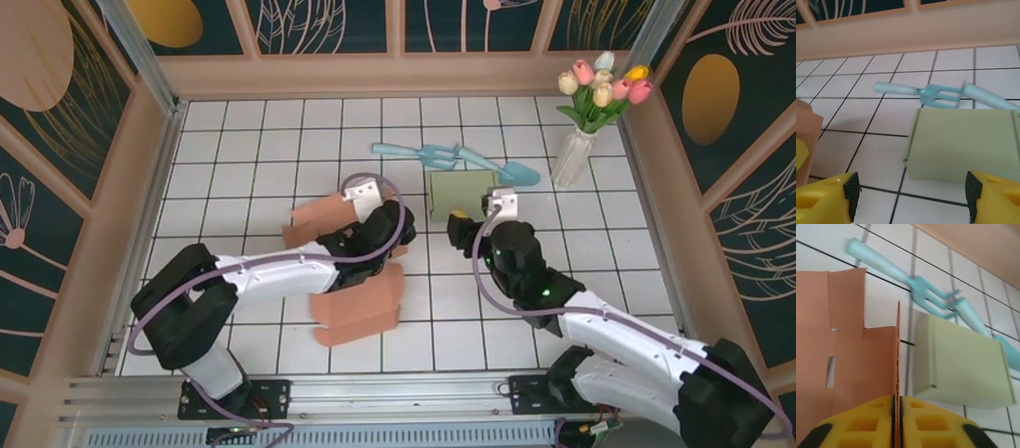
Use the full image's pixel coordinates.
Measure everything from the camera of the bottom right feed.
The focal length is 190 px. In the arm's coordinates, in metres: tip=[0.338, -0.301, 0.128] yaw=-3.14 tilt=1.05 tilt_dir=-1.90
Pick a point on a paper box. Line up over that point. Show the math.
Paper box: at (802, 340)
Going straight down, the gripper lands at: (838, 419)
Error right in the picture ≈ -0.050 m
Error up in the picture ≈ 0.078 m
Picture right, in the arm's axes = (cos(yaw), sin(yaw)) = (cos(-3.14), sin(-3.14)) = (-1.000, -0.002)
Picture up, in the arm's axes = (-sin(yaw), cos(yaw)) = (0.002, -1.000)
Move = error right × picture right + error up × picture up = -0.050 × (-1.000, -0.002) + 0.078 × (0.002, -1.000) = (0.050, -0.078) m
Target = tip + move = (0.338, -0.301) + (0.050, -0.078) = (0.388, -0.379) m
Length of the move = √(0.050² + (-0.078)²) = 0.093 m
Lined up before moving (within 0.02 m)? 0.093 ≥ 0.02, so no
